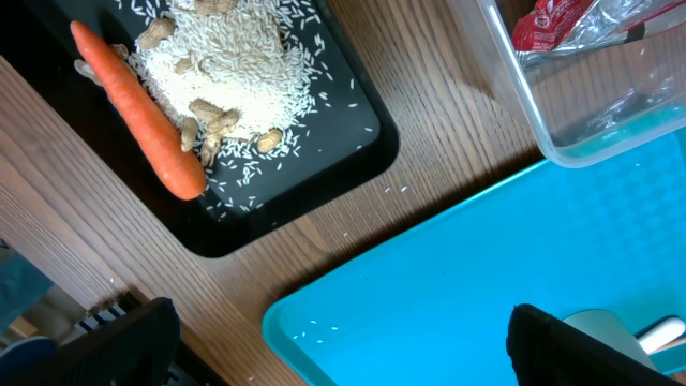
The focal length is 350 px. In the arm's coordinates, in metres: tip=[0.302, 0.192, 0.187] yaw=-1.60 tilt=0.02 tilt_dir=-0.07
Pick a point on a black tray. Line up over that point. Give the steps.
Black tray: pixel (346, 153)
Spot straight below the gripper: (343, 131)
Error right in the picture ≈ 0.004 m
Error up in the picture ≈ -0.019 m
Picture right, in the arm's axes = (cos(yaw), sin(yaw)) = (cos(-1.60), sin(-1.60)) = (-0.029, -1.000)
Picture up, in the arm's axes = (-sin(yaw), cos(yaw)) = (1.000, -0.029)
Move = error right * picture right + error up * picture up = 0.004 * (-0.029, -1.000) + (-0.019) * (1.000, -0.029) = (-0.019, -0.003) m
New position = tip + move = (0.302, 0.192) + (-0.019, -0.003) = (0.283, 0.189) m
Length of the move = sqrt((-0.019)^2 + (-0.003)^2) = 0.019 m
Lined up before moving (within 0.02 m)? 0.019 < 0.02, so yes
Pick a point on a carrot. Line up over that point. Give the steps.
Carrot: pixel (179, 172)
Spot straight below the gripper: (343, 131)
Error right in the picture ≈ -0.121 m
Error up in the picture ≈ -0.026 m
Picture right, in the arm's axes = (cos(yaw), sin(yaw)) = (cos(-1.60), sin(-1.60)) = (-0.029, -1.000)
Picture up, in the arm's axes = (-sin(yaw), cos(yaw)) = (1.000, -0.029)
Move = error right * picture right + error up * picture up = -0.121 * (-0.029, -1.000) + (-0.026) * (1.000, -0.029) = (-0.022, 0.122) m
New position = tip + move = (0.302, 0.192) + (-0.022, 0.122) = (0.280, 0.314) m
Length of the move = sqrt((-0.022)^2 + 0.122^2) = 0.124 m
Lined up before moving (within 0.02 m)? 0.124 >= 0.02, so no
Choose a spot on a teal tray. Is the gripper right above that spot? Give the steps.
Teal tray: pixel (563, 241)
Spot straight below the gripper: (343, 131)
Error right in the picture ≈ 0.199 m
Error up in the picture ≈ -0.099 m
Picture right, in the arm's axes = (cos(yaw), sin(yaw)) = (cos(-1.60), sin(-1.60)) = (-0.029, -1.000)
Picture up, in the arm's axes = (-sin(yaw), cos(yaw)) = (1.000, -0.029)
Move = error right * picture right + error up * picture up = 0.199 * (-0.029, -1.000) + (-0.099) * (1.000, -0.029) = (-0.105, -0.196) m
New position = tip + move = (0.302, 0.192) + (-0.105, -0.196) = (0.197, -0.004) m
Length of the move = sqrt((-0.105)^2 + (-0.196)^2) = 0.222 m
Lined up (within 0.02 m)? 0.222 >= 0.02, so no
